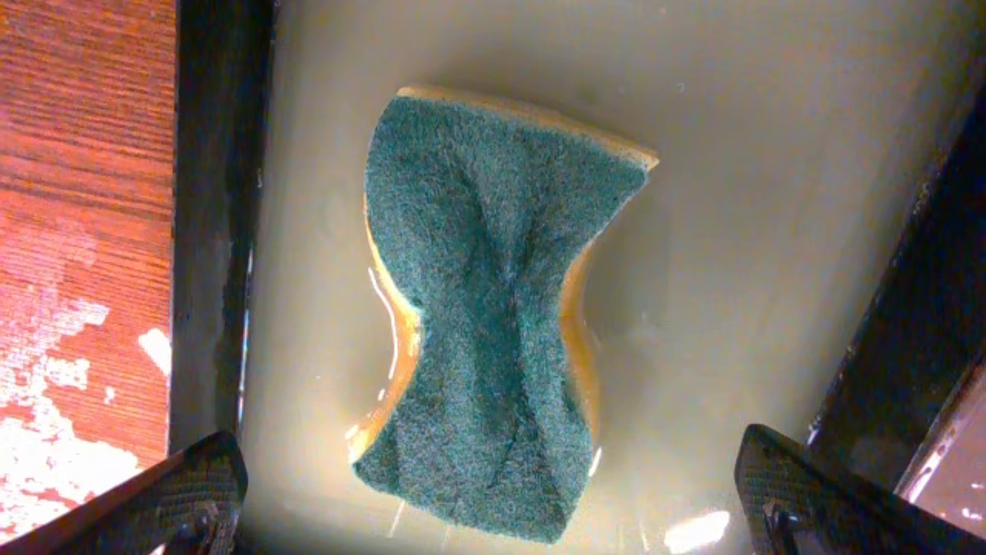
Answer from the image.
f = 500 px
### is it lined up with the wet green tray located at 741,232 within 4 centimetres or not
No

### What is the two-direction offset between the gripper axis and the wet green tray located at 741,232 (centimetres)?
7 centimetres right and 2 centimetres up

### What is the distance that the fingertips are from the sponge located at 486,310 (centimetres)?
4 centimetres

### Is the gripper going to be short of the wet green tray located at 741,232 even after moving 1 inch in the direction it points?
Yes

